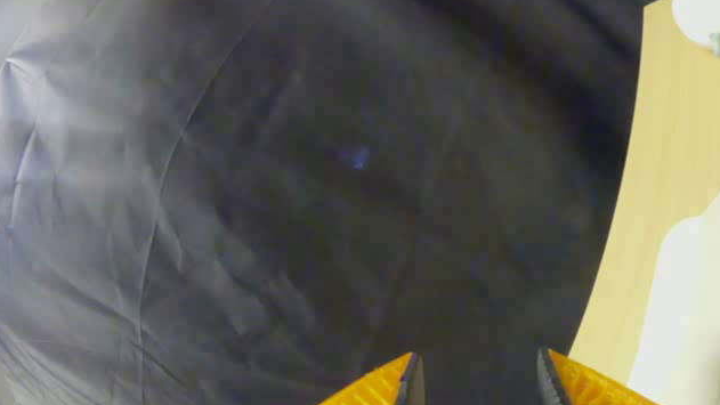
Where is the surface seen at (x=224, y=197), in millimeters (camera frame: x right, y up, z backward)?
(-191, 8, -497)

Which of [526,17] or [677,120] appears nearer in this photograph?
[677,120]

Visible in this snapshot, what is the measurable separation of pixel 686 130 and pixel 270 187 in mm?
551

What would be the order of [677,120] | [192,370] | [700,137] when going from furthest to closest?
[192,370] > [677,120] > [700,137]

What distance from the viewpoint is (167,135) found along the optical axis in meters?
0.493

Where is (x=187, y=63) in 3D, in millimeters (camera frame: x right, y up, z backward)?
(-283, 235, -497)

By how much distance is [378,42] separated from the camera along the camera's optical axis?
51.4 centimetres

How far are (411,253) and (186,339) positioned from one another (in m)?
0.378

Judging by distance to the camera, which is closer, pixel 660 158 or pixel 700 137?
pixel 700 137

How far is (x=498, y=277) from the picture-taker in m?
0.527

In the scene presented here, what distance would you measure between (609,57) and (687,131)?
316 mm

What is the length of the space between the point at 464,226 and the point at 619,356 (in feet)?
0.995

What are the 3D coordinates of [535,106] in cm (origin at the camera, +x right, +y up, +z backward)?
(26.9, 18.0, -52.8)

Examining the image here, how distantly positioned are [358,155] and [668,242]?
417mm

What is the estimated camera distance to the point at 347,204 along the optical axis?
51.0 centimetres

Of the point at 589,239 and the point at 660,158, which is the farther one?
the point at 589,239

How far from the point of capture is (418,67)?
51.7 cm

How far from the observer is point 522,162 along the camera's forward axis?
0.526m

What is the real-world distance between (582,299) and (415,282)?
29.7cm

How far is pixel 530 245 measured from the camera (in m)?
0.529

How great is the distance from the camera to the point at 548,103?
531 mm

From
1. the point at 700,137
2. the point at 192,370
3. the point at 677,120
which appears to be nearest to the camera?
the point at 700,137

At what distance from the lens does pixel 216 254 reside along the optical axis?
49.5 cm
